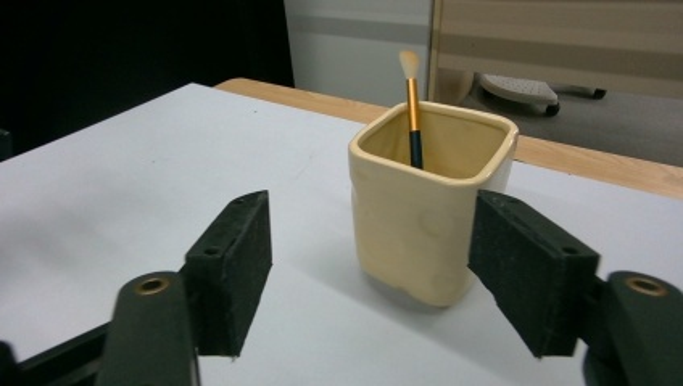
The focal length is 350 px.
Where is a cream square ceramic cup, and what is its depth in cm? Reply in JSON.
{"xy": [429, 230], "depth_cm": 18.6}
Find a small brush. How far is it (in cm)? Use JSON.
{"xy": [411, 105], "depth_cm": 23.6}
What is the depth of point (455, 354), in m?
0.207
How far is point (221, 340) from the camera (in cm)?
7.2
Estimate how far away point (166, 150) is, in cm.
44.1
